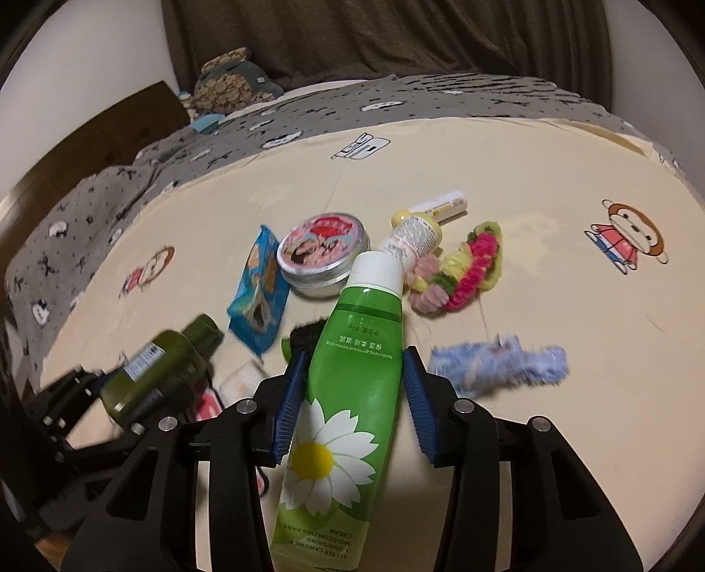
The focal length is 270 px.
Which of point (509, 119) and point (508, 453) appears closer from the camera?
point (508, 453)

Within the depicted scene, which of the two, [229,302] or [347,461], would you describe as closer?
[347,461]

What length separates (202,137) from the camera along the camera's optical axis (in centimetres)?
92.0

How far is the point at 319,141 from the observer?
0.395 meters

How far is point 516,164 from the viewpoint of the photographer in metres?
0.244

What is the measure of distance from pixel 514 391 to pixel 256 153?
56.3cm

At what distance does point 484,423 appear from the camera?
6.7 centimetres

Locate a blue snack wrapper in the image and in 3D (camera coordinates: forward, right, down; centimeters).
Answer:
(260, 288), at (16.8, -5.8, 0.0)

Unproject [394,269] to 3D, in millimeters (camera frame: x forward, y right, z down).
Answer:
(137, 22, -10)

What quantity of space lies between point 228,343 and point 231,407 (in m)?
0.125

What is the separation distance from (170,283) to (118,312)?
11.5 centimetres

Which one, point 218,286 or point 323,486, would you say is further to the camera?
point 218,286

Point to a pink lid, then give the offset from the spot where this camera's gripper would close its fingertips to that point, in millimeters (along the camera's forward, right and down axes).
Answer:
(324, 251), offset (55, -20, -63)

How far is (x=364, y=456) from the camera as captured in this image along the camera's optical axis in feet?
0.303

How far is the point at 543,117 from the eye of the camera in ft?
1.049

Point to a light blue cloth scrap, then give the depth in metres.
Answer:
[498, 363], 0.106 metres

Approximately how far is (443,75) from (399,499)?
3.905ft

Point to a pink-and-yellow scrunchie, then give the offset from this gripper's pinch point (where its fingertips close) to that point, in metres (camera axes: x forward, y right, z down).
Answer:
[467,269], offset (0.025, 0.069, -0.049)

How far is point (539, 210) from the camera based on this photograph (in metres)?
0.193

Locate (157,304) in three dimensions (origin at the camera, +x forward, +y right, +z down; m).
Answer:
(0.250, -0.219, 0.017)

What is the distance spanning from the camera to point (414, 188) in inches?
9.94
